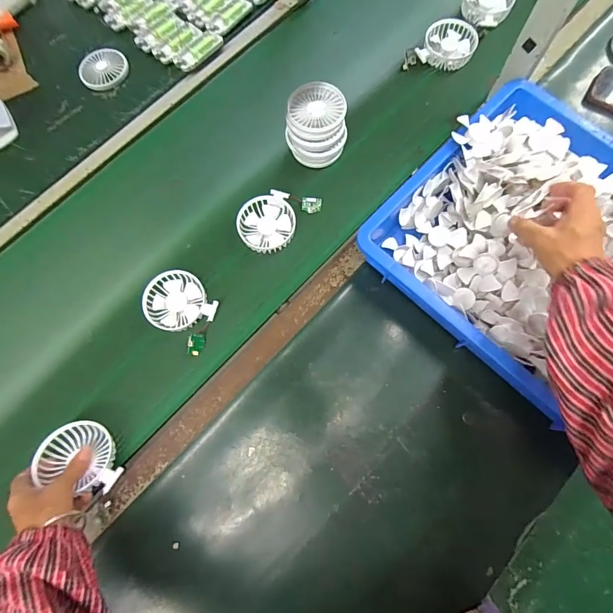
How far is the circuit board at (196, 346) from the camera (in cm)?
55.0
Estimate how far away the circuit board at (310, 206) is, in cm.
60.8
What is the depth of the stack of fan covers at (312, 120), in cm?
59.2
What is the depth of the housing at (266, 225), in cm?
59.3
